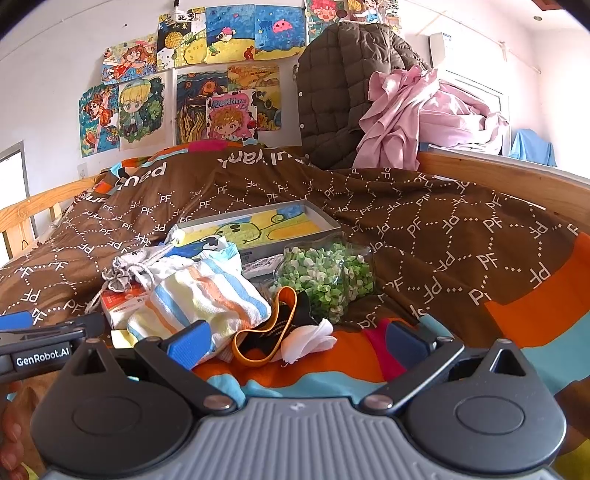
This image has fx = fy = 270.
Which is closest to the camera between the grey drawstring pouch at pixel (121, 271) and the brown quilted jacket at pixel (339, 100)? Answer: the grey drawstring pouch
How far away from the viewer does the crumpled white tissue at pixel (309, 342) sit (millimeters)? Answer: 262 mm
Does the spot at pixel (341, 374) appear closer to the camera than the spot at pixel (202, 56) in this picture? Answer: yes
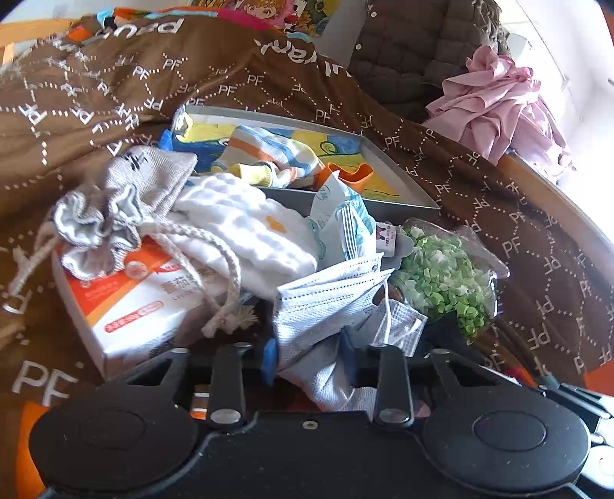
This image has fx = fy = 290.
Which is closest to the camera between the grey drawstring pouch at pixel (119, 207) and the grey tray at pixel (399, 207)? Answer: the grey drawstring pouch
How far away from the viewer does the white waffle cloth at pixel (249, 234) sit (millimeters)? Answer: 161 mm
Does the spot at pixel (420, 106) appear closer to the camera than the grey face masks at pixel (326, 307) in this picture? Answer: no
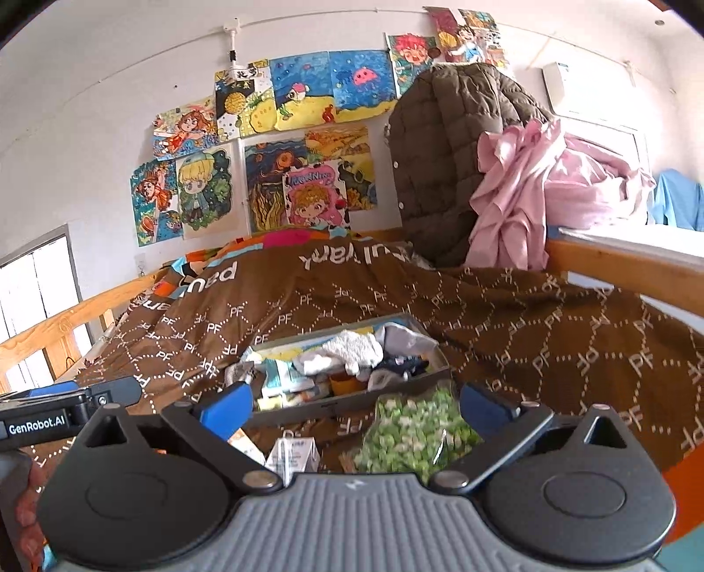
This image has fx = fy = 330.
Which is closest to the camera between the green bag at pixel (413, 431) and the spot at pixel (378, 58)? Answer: the green bag at pixel (413, 431)
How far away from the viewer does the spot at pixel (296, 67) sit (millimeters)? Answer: 1115 mm
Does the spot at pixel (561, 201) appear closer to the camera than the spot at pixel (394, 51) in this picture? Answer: yes
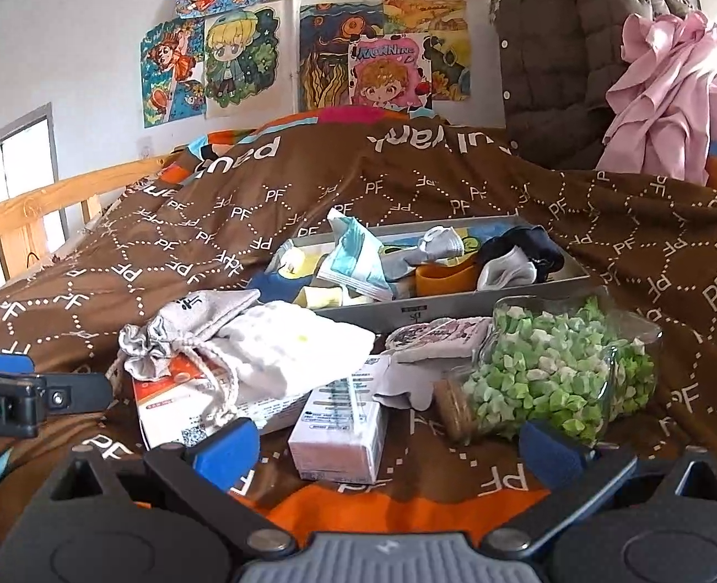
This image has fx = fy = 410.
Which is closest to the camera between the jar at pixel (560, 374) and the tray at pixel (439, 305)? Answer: the jar
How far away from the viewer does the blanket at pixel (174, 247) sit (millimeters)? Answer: 572 mm
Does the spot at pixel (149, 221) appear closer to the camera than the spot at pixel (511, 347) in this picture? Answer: no
